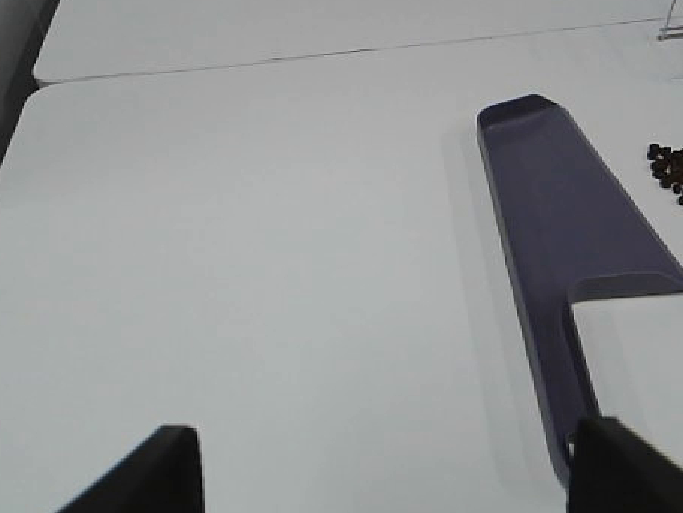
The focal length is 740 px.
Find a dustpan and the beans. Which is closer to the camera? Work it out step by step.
Dustpan: pixel (565, 247), depth ~ 50.9 cm
Beans: pixel (680, 166), depth ~ 56.5 cm
Depths: 50.9 < 56.5
Closer: dustpan
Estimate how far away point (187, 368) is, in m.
0.46
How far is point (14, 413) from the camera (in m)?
0.44
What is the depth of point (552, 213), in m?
0.53
